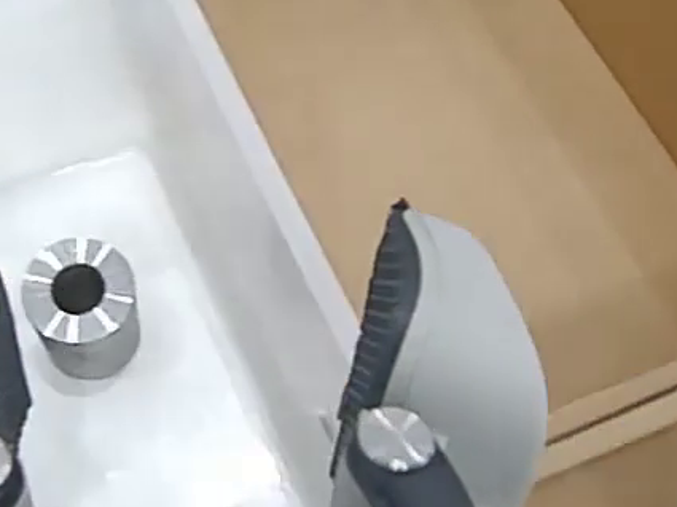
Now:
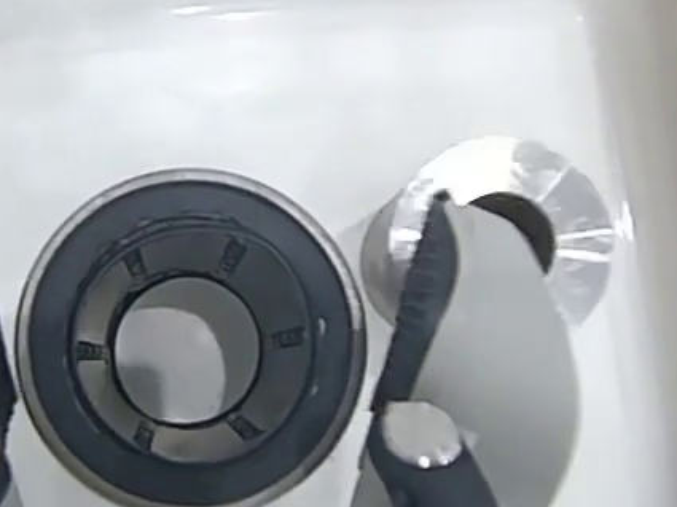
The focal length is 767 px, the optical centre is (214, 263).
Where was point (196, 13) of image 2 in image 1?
out of view
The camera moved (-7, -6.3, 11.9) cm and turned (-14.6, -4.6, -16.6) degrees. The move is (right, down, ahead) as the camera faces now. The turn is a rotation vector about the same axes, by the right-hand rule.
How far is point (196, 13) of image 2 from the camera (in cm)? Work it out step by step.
Same point in image 1: out of view, so can't triangulate
Depth by eye ~ 18.9 cm
